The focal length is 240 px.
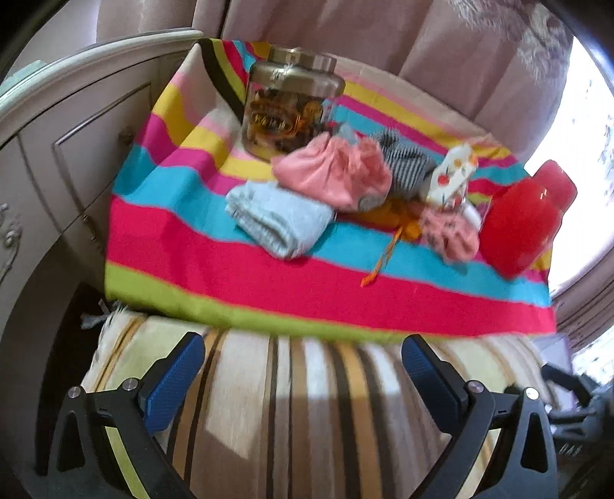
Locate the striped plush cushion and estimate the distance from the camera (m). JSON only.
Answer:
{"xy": [292, 415], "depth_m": 0.098}

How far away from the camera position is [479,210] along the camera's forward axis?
342 millimetres

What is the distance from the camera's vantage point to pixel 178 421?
0.272ft

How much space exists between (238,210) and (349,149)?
13.0cm

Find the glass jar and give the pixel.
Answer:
[290,115]

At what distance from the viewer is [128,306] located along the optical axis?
0.573ft

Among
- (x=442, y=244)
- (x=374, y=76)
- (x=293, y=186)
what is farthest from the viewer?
(x=374, y=76)

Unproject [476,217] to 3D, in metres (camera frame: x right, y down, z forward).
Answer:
(0.291, -0.077, 0.314)

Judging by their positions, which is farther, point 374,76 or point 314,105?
point 374,76

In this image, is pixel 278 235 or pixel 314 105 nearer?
pixel 278 235

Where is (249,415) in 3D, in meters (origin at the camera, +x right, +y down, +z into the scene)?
(-0.026, 0.073, 0.095)

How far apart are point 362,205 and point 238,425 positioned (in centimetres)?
23.0

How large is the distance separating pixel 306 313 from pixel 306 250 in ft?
0.199

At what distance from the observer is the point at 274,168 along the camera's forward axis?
231 mm

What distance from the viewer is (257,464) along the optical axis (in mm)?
77

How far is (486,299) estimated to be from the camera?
10.53 inches

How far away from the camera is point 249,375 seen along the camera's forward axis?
0.371 ft

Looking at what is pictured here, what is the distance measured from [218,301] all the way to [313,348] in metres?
0.091

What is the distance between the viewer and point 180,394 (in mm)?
77
